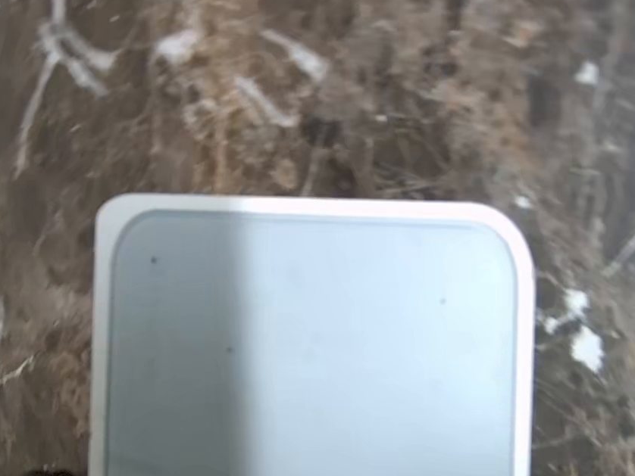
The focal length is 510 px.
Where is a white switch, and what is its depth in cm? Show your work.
Location: (307, 387)
Endpoints: (92, 449), (527, 461)
Size in pixels = sqrt((527 - 92)^2 + (461 - 449)^2) = 435 px
Physical size: about 6.7 cm
Distance from the camera = focal length * physical size / size in pixels = 510 * 6.7 / 435 = 7.9 cm
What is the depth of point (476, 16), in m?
0.14
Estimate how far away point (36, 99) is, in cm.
18.3
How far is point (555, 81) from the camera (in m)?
0.13
